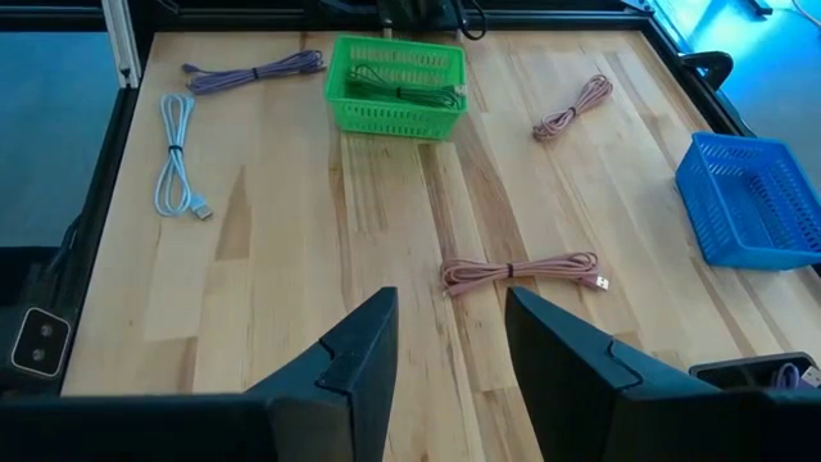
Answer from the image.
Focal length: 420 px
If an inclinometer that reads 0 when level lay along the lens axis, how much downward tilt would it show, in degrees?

58°

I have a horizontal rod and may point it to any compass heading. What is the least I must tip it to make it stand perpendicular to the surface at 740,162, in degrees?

6°

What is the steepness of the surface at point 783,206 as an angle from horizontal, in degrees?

74°

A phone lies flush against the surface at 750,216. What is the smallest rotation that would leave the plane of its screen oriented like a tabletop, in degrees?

2°

